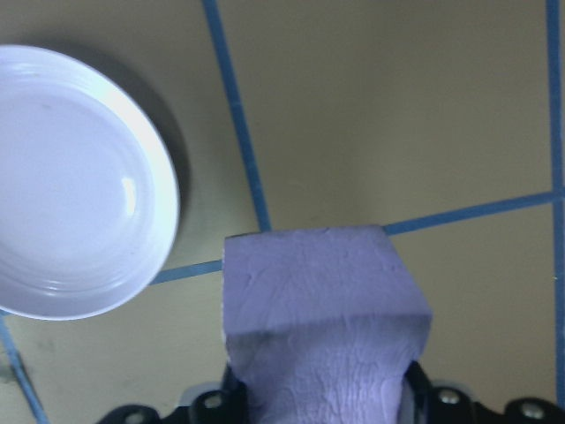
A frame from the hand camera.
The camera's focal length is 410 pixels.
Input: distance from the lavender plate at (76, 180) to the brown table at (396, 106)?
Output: 25.1 cm
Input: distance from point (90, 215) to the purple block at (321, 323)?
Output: 25.8 cm
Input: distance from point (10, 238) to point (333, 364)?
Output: 30.5 cm
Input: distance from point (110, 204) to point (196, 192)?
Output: 6.8 cm
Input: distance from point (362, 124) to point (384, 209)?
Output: 7.1 cm
